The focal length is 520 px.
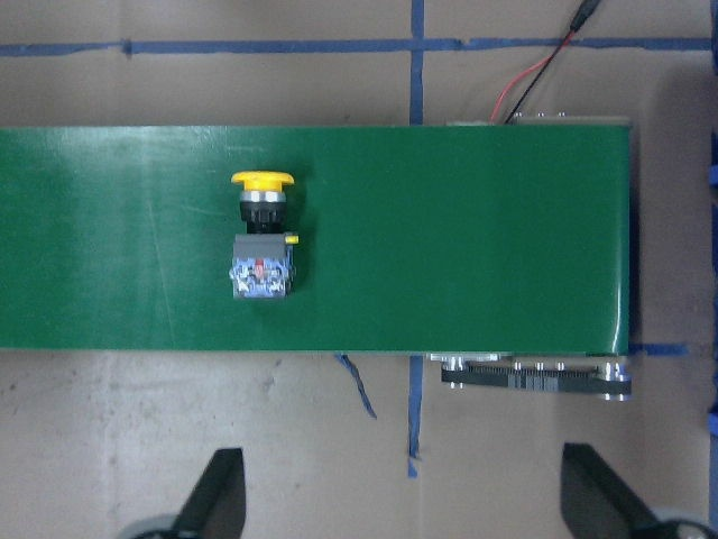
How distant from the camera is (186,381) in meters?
0.424

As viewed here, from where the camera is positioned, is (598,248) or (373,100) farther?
(373,100)

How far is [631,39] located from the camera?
413 millimetres

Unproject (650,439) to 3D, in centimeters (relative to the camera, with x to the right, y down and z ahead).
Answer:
(22.9, 13.5, 41.3)

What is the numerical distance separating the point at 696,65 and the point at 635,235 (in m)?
0.143

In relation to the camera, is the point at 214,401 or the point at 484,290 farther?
the point at 214,401

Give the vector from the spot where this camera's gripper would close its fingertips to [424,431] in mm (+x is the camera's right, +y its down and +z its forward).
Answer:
(39, 72, 258)

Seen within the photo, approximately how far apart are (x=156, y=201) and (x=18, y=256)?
0.104 m

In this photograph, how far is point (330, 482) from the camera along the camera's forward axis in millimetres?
420

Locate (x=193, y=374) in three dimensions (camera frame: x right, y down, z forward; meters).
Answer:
(-0.136, 0.085, 0.424)

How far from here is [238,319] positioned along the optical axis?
0.352m

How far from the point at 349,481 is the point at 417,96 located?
12.36 inches

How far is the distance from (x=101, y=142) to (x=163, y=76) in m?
0.099

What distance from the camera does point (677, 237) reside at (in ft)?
1.352

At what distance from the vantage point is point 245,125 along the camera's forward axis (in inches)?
16.64

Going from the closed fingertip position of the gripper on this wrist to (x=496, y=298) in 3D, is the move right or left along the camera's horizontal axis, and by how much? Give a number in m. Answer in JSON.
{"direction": "right", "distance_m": 0.078}

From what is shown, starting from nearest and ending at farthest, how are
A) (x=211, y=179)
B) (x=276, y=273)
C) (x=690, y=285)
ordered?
1. (x=276, y=273)
2. (x=211, y=179)
3. (x=690, y=285)

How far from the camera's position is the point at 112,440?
42.5 cm

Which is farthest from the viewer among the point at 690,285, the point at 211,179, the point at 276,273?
the point at 690,285

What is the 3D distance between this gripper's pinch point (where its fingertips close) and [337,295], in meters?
0.197

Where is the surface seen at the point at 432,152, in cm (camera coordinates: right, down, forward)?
(4.8, -7.9, 35.0)

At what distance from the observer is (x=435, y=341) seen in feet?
1.143

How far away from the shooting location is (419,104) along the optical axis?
1.372ft

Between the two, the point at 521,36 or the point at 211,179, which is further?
the point at 521,36

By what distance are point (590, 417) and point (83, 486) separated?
0.414 m

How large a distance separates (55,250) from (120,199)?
5.7cm

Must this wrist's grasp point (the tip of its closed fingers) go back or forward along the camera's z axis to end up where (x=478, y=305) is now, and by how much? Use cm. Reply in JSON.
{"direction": "forward", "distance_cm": 18.8}
